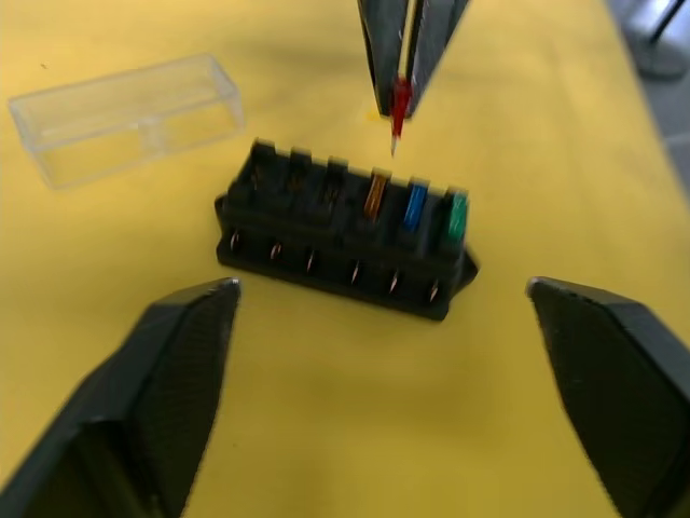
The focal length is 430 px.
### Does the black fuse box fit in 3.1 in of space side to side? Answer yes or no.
yes

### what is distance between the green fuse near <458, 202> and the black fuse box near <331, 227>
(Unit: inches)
2.0 in

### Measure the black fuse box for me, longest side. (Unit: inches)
4.1 in

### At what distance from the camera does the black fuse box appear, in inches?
6.1 in

